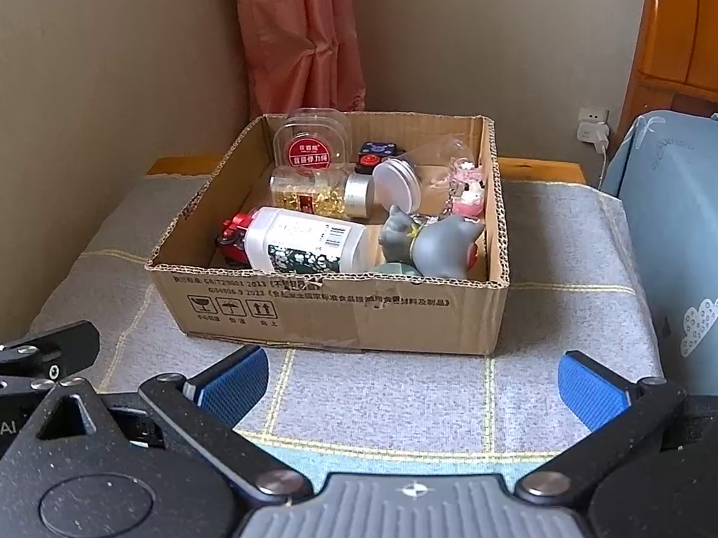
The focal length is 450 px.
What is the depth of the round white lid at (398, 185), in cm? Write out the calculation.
Real span ≈ 4.2 cm
Endpoints: (374, 187), (419, 185)
Span in the image = √((419 − 374)² + (187 − 185)²) = 45 px
Distance from the camera = focal length × real span / span in the image = 450 × 4.2 / 45 = 42.0 cm
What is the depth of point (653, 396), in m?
0.08
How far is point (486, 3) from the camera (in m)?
1.00
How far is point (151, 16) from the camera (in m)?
0.54
